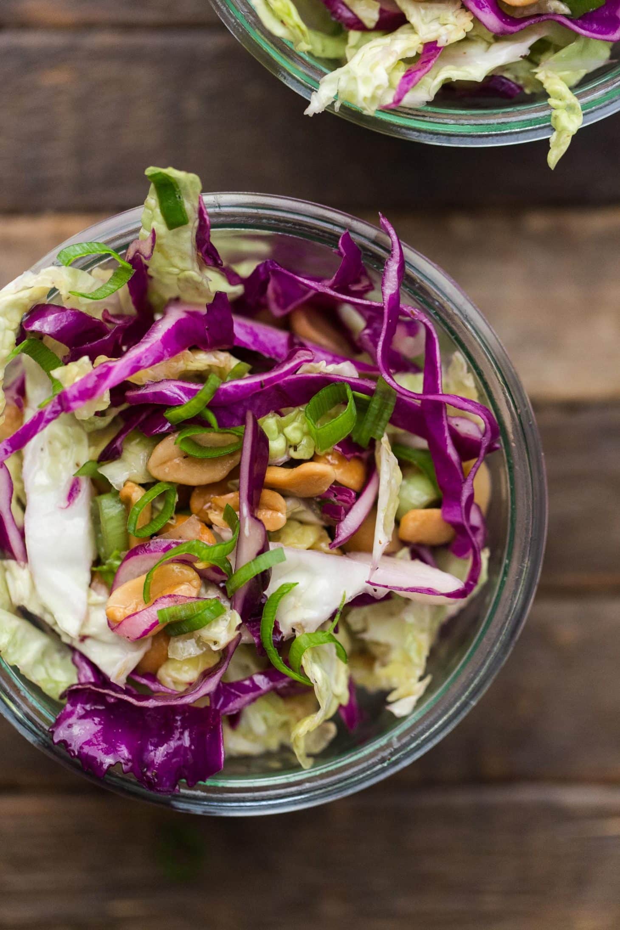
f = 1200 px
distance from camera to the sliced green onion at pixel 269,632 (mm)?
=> 195 mm
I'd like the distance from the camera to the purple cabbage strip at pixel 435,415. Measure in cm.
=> 20.1 cm
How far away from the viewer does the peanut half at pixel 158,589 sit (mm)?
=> 198 mm
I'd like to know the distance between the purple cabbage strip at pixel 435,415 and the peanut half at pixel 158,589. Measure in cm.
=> 5.5 cm
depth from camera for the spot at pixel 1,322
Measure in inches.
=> 7.5 in
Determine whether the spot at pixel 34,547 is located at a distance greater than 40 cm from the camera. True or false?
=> False
